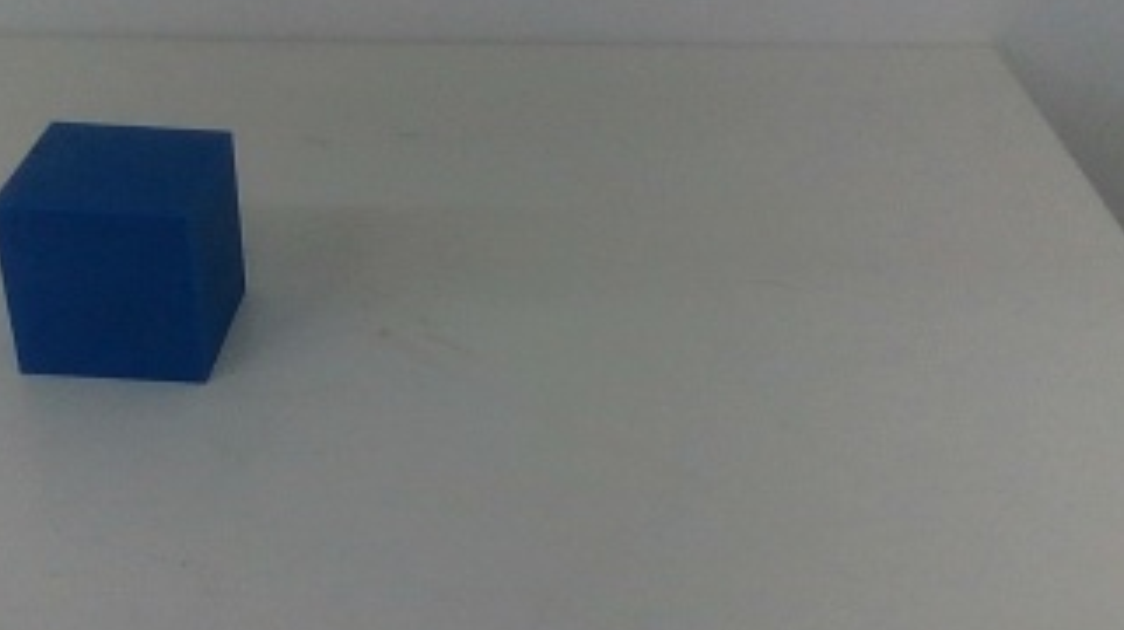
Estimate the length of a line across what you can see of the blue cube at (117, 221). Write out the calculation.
Real size ~ 6.7 cm
Edge pixels: (117, 127), (117, 376)
Size in pixels = 376 - 127 = 249 px
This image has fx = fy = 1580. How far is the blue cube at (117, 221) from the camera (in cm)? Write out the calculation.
Distance = focal length * real size / size in pixels = 1580 * 6.7 / 249 = 42.5 cm
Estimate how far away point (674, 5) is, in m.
0.64
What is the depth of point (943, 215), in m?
0.53
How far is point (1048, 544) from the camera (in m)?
0.38
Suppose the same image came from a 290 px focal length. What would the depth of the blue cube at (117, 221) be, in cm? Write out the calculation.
Distance = focal length * real size / size in pixels = 290 * 6.7 / 249 = 7.8 cm
